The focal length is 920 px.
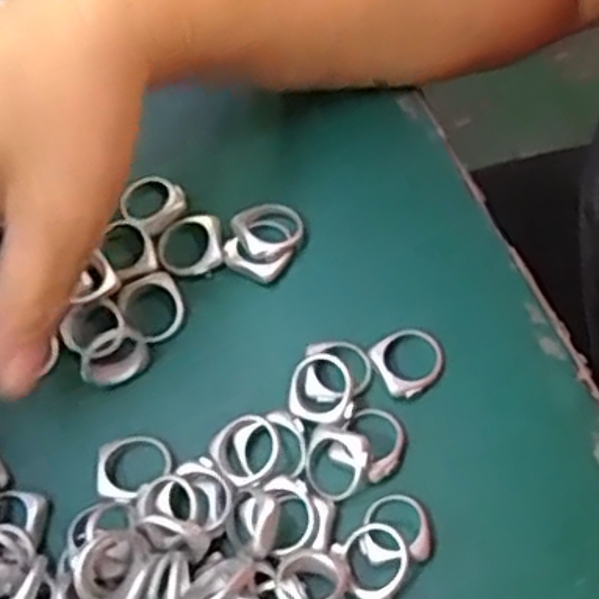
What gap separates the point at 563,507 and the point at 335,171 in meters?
0.142

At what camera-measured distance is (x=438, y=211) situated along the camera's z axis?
0.323 meters

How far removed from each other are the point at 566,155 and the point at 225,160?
0.206 metres

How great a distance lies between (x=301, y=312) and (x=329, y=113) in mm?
82

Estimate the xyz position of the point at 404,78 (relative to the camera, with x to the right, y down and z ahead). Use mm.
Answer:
(38, -78, 331)

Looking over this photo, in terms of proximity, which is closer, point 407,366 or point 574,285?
point 407,366

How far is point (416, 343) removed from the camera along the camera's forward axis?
300 millimetres

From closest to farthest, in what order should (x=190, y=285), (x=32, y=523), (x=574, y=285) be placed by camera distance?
(x=32, y=523), (x=190, y=285), (x=574, y=285)

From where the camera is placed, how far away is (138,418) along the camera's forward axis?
0.999 feet

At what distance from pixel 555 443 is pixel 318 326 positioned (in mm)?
86

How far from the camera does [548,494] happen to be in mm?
276

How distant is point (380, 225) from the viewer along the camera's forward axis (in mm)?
323

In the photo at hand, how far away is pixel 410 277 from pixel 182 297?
0.077 metres

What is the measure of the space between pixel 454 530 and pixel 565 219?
0.763 feet

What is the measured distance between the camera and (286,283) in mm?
317

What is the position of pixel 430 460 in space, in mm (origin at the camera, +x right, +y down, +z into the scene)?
(42, 51, 285)

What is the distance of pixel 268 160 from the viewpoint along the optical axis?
0.340 metres

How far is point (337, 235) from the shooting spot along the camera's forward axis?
0.323 meters

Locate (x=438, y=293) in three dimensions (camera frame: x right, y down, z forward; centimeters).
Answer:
(4.7, -0.2, 30.9)

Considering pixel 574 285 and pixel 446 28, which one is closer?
pixel 446 28

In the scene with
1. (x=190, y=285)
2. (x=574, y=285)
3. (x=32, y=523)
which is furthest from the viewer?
(x=574, y=285)

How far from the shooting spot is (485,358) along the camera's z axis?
0.969 ft

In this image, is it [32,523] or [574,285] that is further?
[574,285]
